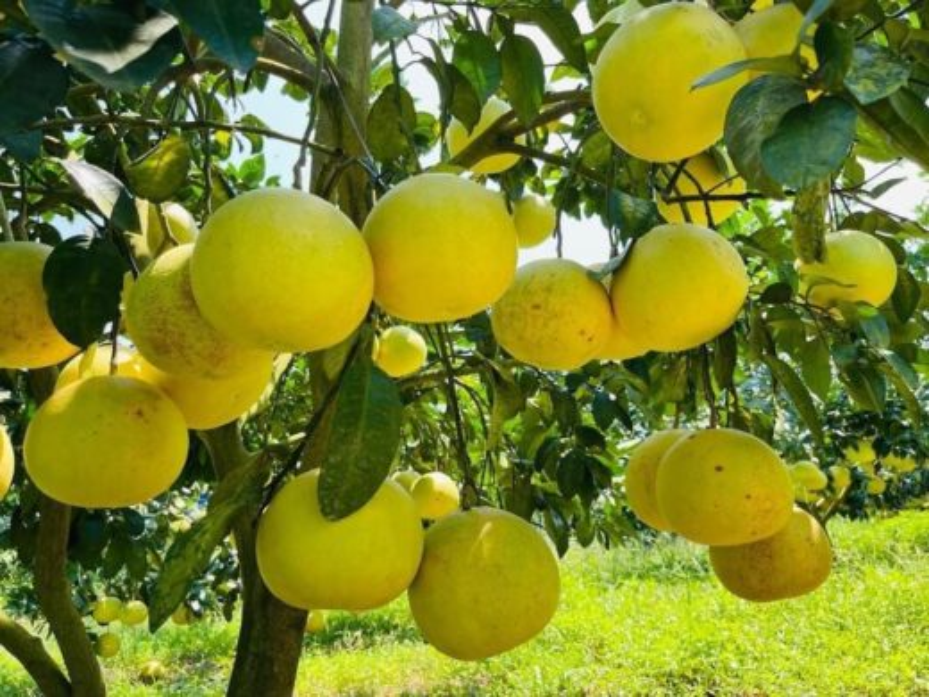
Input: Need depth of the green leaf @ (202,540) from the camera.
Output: 126.7 centimetres
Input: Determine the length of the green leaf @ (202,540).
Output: 18.0 centimetres
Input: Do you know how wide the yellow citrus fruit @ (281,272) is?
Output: 14.6 centimetres
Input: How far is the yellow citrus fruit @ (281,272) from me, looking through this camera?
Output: 112.3 centimetres
